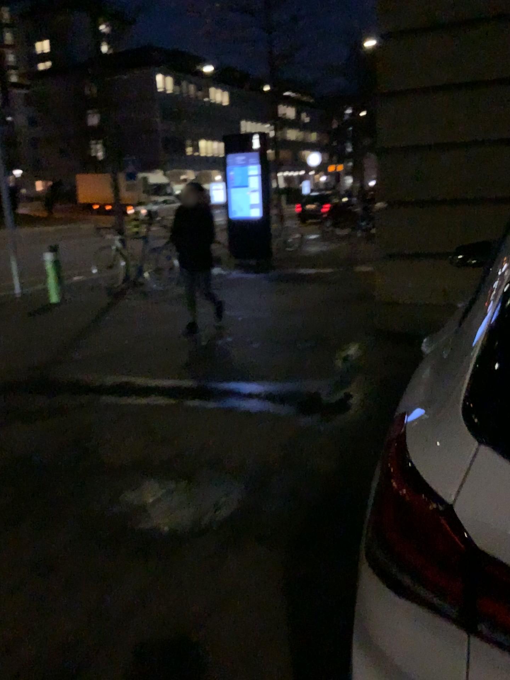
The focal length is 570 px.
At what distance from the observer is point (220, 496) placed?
2799 millimetres

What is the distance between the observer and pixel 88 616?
6.64 feet

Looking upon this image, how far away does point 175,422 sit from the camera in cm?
371

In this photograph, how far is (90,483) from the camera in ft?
9.63

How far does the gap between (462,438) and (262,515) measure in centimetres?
194

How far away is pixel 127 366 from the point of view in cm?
484

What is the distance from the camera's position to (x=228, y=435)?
11.5 ft

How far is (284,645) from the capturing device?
6.14 feet

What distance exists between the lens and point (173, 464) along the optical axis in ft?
10.3

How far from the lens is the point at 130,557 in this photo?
2340 millimetres

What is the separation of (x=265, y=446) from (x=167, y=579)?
1255mm

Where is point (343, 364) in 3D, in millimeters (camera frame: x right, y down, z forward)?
(745, 263, 4777)

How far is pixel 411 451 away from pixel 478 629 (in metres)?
0.26

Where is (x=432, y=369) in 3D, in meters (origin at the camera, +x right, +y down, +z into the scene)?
(0.36, 0.07, 1.15)

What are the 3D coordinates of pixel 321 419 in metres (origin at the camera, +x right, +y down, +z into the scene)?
(0.45, 0.57, 3.75)
